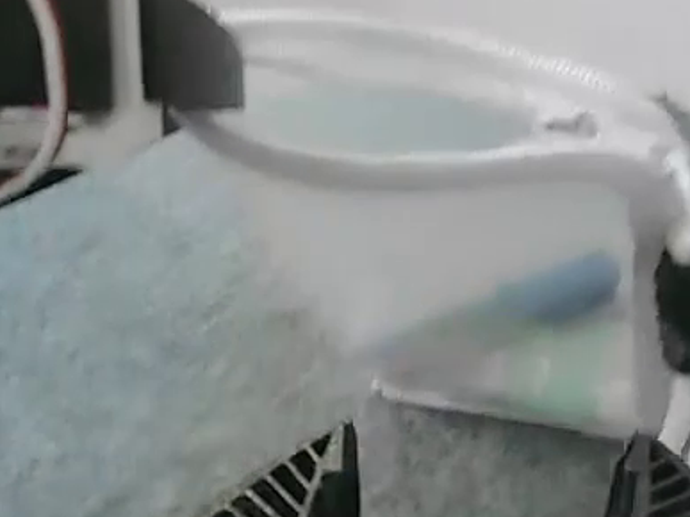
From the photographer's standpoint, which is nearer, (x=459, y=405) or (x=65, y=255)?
(x=459, y=405)

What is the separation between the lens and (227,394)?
0.37 m

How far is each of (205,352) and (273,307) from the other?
0.129ft

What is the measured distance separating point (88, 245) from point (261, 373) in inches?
6.54

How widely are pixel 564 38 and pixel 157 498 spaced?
1.406 ft

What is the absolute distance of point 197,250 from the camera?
0.46 metres

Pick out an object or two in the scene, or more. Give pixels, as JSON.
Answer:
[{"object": "pouch", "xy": [446, 250]}]

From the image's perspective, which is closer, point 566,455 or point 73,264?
point 566,455

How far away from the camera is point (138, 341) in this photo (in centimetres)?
41.1

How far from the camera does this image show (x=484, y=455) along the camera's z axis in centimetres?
30.7

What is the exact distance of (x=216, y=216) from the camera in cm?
47.7

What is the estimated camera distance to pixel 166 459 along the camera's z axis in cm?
34.7

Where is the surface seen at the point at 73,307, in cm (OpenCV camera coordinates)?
(-14.2, 2.6, 44.2)

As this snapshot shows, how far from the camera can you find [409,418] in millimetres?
331

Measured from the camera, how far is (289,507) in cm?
11.0

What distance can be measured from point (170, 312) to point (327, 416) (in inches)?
4.71

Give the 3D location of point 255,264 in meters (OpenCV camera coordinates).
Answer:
(-0.047, 0.003, 0.435)
